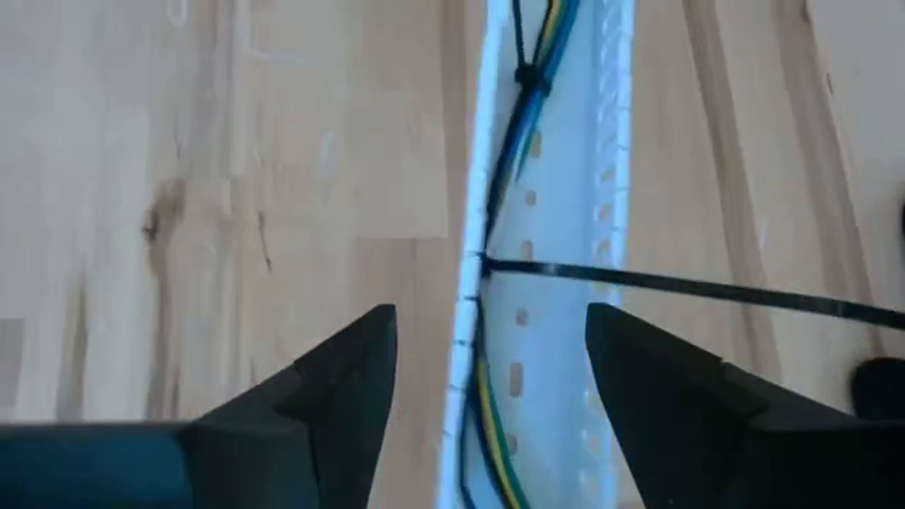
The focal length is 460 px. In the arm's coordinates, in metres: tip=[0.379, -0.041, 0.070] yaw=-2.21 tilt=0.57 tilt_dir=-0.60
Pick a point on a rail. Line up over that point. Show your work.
Rail: at (567, 289)
Where the gripper would land: (483, 341)
Gap right in the image ≈ 0.035 m
Gap up in the image ≈ 0.021 m
Image right, in the arm's axes = (cos(yaw), sin(yaw)) = (cos(-2.21), sin(-2.21)) = (-0.597, -0.803)
Image up, in the arm's axes = (-sin(yaw), cos(yaw)) = (0.803, -0.597)
Move = gap right × image right + gap up × image up = 0.035 × (-0.597, -0.803) + 0.021 × (0.803, -0.597) = (-0.004, -0.041) m
New position = tip + move = (0.379, -0.041) + (-0.004, -0.041) = (0.375, -0.082) m
Distance to move = √((-0.004)² + (-0.041)²) = 0.041 m
Lined up already (within 0.02 m)? 0.041 ≥ 0.02, so no
